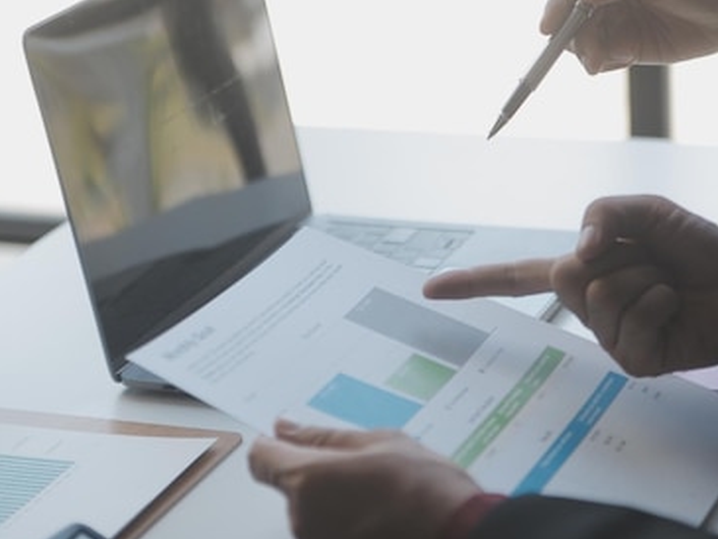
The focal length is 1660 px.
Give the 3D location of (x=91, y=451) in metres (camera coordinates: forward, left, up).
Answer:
(1.18, 0.19, -0.13)

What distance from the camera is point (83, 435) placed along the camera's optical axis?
1.20 m

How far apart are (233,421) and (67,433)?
0.12 metres

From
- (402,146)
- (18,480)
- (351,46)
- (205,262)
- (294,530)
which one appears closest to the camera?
(294,530)

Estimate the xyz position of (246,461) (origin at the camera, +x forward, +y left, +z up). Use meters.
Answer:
(1.08, 0.07, -0.13)

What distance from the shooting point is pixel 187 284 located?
1.32 m

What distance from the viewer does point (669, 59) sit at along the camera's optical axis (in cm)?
147

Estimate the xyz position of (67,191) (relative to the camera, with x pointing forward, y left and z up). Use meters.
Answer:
(1.22, 0.21, 0.06)

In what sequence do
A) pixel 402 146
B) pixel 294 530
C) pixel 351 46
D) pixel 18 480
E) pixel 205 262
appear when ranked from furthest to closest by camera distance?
pixel 351 46, pixel 402 146, pixel 205 262, pixel 18 480, pixel 294 530

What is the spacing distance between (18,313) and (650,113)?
1825 millimetres

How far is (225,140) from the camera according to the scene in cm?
142

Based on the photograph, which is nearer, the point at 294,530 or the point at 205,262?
the point at 294,530

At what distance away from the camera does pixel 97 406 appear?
126cm

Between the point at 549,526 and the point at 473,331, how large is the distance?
297 mm

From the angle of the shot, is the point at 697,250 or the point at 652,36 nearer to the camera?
the point at 697,250

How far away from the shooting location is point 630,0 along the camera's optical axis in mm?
1454

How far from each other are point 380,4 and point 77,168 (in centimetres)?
217

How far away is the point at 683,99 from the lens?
309 cm

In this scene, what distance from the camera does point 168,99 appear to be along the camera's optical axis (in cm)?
135

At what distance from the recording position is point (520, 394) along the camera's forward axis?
44.4 inches

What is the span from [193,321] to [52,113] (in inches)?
8.2

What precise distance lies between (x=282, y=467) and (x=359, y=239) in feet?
1.81
